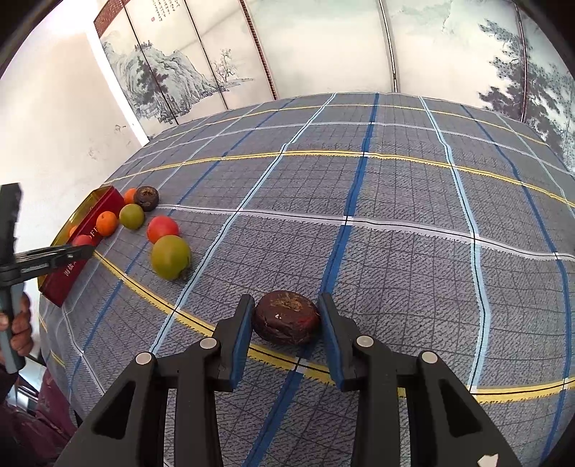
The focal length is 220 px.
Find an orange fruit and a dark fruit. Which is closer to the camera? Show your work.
Orange fruit: pixel (106, 222), depth ~ 25.9 cm
Dark fruit: pixel (286, 317), depth ~ 9.7 cm
Depths: 9.7 < 25.9
Closer: dark fruit
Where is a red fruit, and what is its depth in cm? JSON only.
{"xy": [162, 226], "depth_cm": 19.2}
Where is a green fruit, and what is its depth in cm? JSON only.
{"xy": [170, 257], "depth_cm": 15.3}
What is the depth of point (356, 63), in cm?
55.9
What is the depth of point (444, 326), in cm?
9.6
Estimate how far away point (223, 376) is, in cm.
6.1
